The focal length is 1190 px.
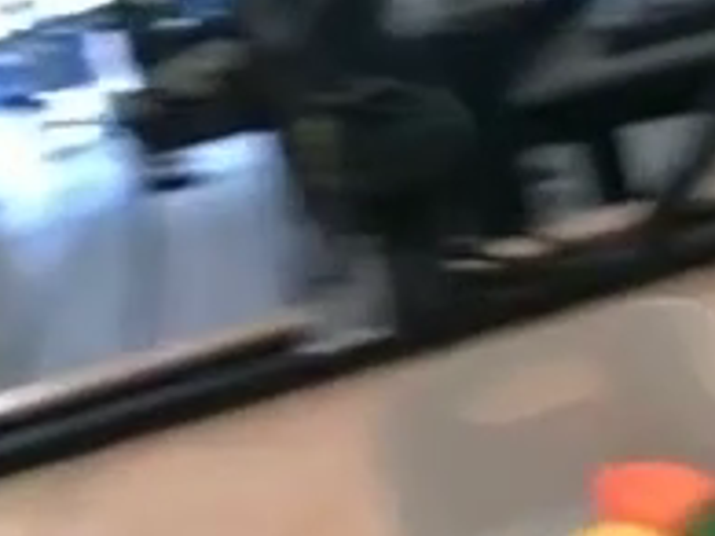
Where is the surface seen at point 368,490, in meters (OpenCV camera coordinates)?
(0.006, 0.112, 0.587)

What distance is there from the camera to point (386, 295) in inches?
29.44

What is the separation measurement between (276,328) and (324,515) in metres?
0.249

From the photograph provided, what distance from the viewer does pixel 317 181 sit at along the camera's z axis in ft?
2.352

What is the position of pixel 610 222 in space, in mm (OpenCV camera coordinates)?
(182, -31, 855)

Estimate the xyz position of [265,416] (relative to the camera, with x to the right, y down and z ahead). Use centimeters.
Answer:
(-5.5, 9.2, 72.5)

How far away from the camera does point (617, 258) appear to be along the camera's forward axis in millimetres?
727

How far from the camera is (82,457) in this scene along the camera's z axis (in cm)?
74.8

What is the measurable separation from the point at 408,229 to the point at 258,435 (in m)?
0.155

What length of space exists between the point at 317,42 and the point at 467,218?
246 mm

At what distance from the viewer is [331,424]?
68.3 centimetres

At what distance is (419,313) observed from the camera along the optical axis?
2.430ft

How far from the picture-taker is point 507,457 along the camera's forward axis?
1.610 ft

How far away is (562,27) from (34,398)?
2.167ft

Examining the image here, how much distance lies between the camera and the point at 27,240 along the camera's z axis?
527.8 cm

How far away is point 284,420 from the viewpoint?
0.710 meters
